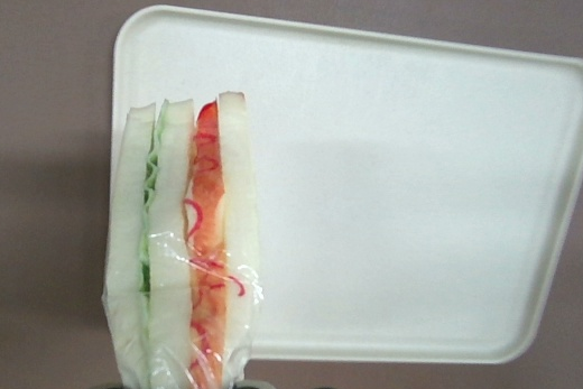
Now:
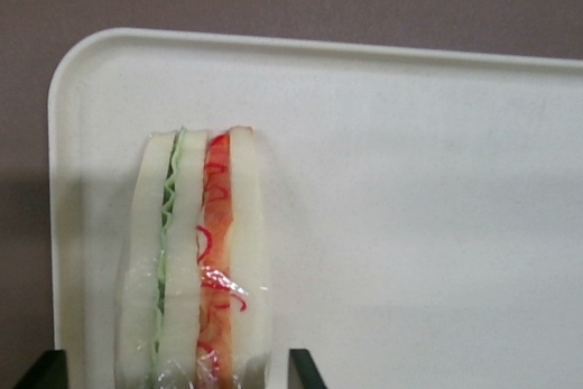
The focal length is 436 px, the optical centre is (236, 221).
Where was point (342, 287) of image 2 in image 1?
[296, 183]
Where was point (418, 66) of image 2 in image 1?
[348, 40]
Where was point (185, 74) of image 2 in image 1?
[199, 38]
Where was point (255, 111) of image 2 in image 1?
[243, 65]
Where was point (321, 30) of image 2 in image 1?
[287, 13]
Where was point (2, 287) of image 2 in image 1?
[75, 176]
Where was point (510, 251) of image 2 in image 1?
[404, 164]
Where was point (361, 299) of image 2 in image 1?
[308, 192]
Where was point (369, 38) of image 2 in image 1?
[318, 20]
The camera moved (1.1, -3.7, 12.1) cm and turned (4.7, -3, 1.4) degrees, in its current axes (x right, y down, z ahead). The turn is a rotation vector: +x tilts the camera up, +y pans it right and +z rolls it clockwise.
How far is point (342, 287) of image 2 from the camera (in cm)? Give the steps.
Same point in image 1: (296, 183)
Lens distortion: small
Corrected for the turn = (296, 183) rotated by (-4.7, 3, -1.4) degrees = (319, 217)
Shift in y = 217 - 287 = -70 px
Pixels from centre = 217 - 221 = -4 px
Depth = (focal length × move down - pixels from centre × move ahead) / shift = (436 × (-3.7) - (-4) × 12.1) / (-70) = (-1613.2 - (-48.4)) / (-70) = -1564.8 / (-70) = 22.4 cm
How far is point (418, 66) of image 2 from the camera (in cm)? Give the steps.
Same point in image 1: (348, 40)
Lens distortion: small
Corrected for the turn = (348, 40) rotated by (-4.7, 3, -1.4) degrees = (365, 75)
Shift in x = 365 - 418 = -53 px
Pixels from centre = 365 - 236 = 129 px
Depth = (focal length × move right - pixels from centre × move ahead) / shift = (436 × 1.1 - 129 × 12.1) / (-53) = (479.6 - 1560.9) / (-53) = -1081.3 / (-53) = 20.4 cm
